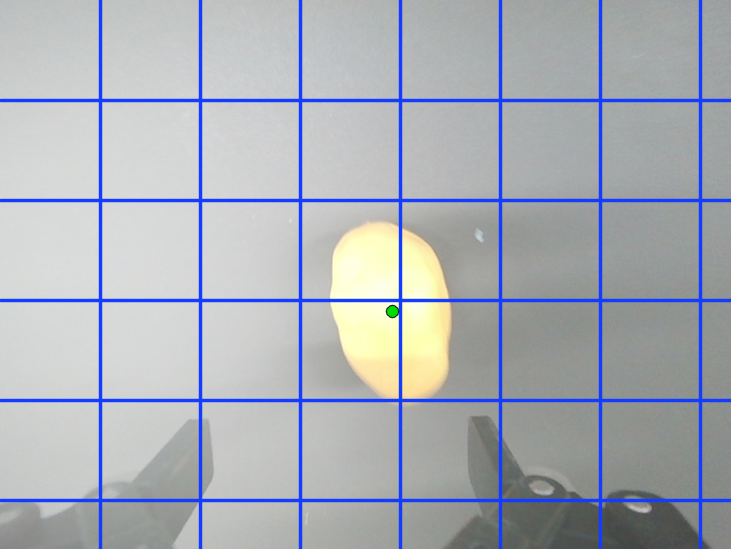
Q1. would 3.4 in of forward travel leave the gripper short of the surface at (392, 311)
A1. Nope

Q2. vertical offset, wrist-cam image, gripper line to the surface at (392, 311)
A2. Up by 1.7 in

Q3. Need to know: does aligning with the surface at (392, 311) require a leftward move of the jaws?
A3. Nope

